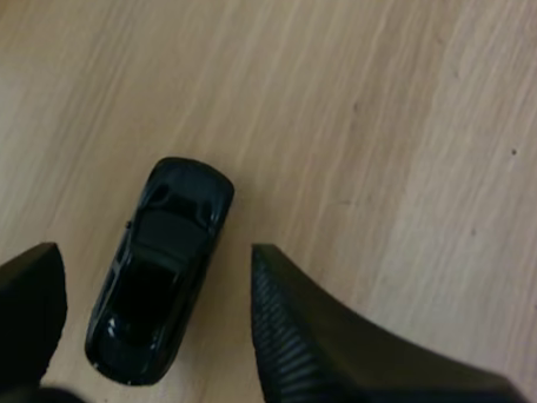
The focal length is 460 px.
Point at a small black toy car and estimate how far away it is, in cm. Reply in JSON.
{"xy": [160, 282], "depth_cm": 13.6}
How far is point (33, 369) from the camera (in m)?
0.11
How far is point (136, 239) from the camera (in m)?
0.14
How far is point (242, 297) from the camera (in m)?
0.15
